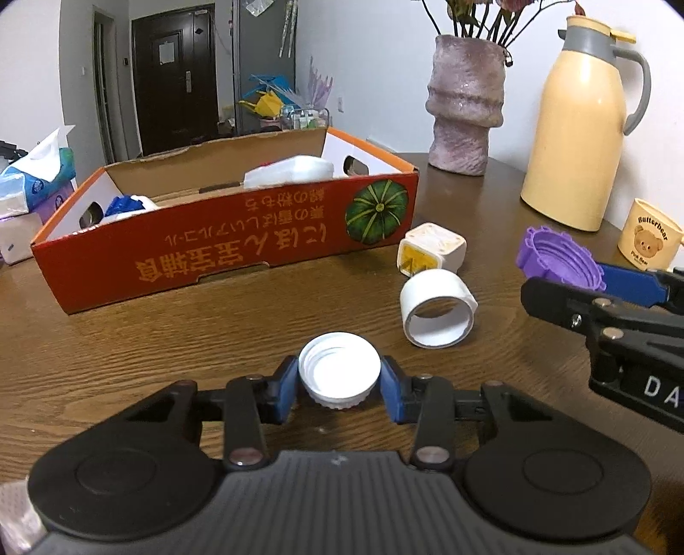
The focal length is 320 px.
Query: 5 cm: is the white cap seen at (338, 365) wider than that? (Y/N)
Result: N.
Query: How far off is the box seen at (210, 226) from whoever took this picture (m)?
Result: 0.211 m.
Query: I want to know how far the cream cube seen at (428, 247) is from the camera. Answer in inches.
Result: 9.0 in.
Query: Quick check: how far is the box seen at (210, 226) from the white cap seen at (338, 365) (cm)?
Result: 13.5 cm.
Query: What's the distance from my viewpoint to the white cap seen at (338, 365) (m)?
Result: 0.155 m.
